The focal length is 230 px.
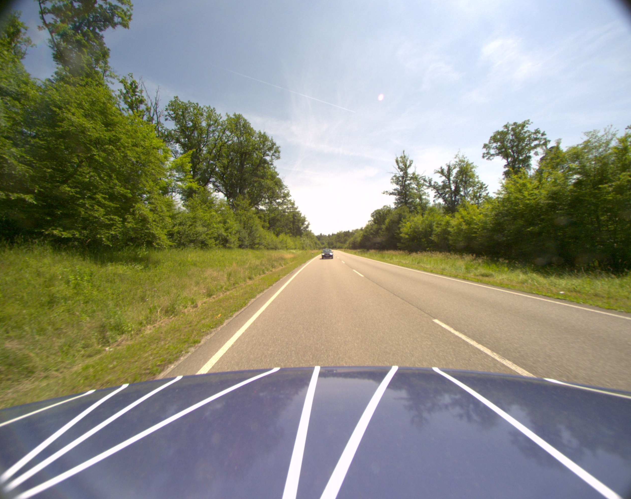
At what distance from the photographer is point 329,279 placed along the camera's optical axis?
12.5 metres

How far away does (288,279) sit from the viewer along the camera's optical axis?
42.9ft

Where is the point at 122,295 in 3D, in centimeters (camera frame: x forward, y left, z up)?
(655, 549, -129)

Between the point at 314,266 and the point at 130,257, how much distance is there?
1419 cm

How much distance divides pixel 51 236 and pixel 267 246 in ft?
92.0

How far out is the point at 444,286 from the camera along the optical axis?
9.36 m

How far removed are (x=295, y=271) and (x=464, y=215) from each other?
1775cm

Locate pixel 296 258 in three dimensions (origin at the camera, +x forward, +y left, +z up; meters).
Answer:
(32.31, 2.79, -1.25)

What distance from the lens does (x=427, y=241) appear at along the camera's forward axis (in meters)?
32.3

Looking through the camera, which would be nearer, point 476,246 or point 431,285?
point 431,285

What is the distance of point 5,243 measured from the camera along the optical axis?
7619 millimetres

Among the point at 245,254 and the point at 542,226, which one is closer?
the point at 542,226

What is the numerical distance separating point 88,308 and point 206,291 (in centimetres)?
418

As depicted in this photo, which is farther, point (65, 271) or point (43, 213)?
point (43, 213)

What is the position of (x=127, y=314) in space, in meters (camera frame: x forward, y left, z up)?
(5.78, 4.71, -1.63)

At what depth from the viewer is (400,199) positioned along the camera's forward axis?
58.4 metres

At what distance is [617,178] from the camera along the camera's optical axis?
1149cm

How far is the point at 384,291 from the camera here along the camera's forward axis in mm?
8834

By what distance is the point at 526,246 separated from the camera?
1504 cm

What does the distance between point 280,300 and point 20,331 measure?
5.51m

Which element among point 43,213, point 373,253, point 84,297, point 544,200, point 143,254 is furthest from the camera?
point 373,253

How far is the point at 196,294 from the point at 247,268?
6750mm

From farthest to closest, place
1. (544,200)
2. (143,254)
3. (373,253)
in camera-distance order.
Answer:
(373,253) → (544,200) → (143,254)
